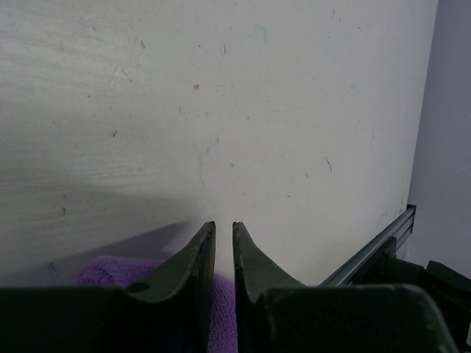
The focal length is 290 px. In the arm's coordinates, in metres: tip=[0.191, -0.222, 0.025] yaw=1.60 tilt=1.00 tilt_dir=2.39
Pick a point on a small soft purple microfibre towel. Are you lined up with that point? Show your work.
Small soft purple microfibre towel: pixel (105, 270)
Spot straight below the gripper: (198, 217)
Error right in the picture ≈ -0.055 m
Error up in the picture ≈ -0.007 m
Picture right, in the arm's axes = (cos(yaw), sin(yaw)) = (cos(1.60), sin(1.60)) = (-0.029, 1.000)
Picture up, in the arm's axes = (-sin(yaw), cos(yaw)) = (-1.000, -0.029)
Move = error right × picture right + error up × picture up = -0.055 × (-0.029, 1.000) + (-0.007) × (-1.000, -0.029) = (0.009, -0.055) m
Target = tip + move = (0.191, -0.222) + (0.009, -0.055) = (0.200, -0.277) m
Length of the move = √(0.009² + (-0.055)²) = 0.056 m
Lined up (within 0.02 m)? 0.056 ≥ 0.02, so no
